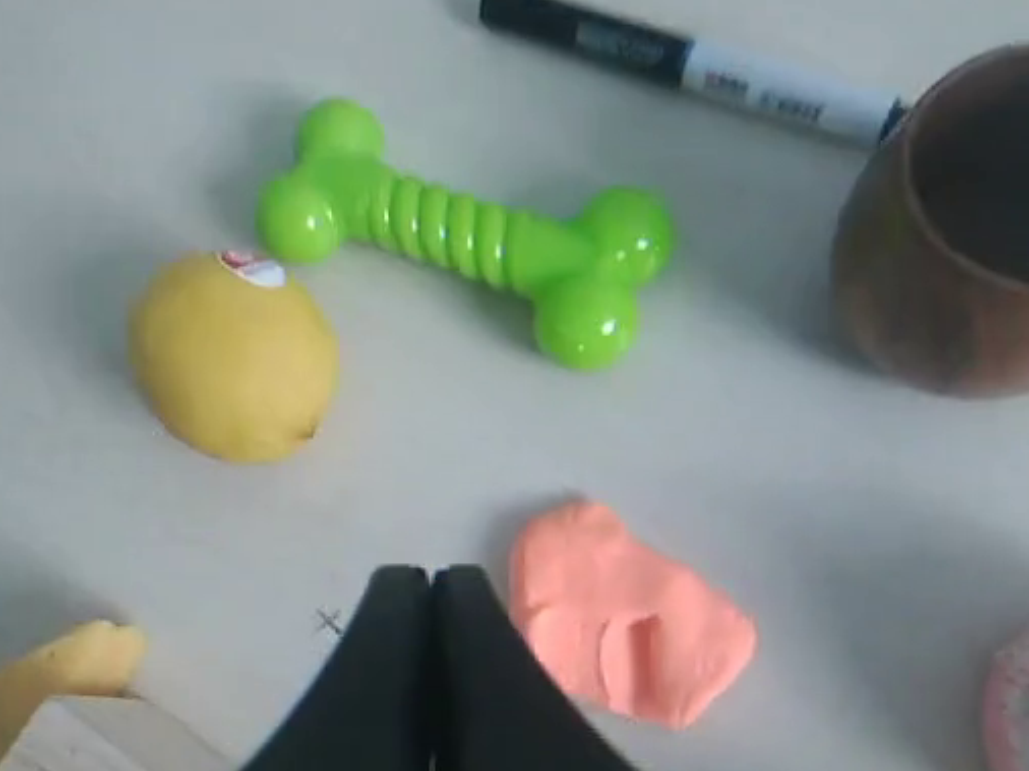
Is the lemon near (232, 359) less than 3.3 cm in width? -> No
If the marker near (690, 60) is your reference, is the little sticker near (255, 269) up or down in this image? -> Down
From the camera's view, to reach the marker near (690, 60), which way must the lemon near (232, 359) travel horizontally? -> Right
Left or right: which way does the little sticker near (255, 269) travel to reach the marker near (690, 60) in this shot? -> Right
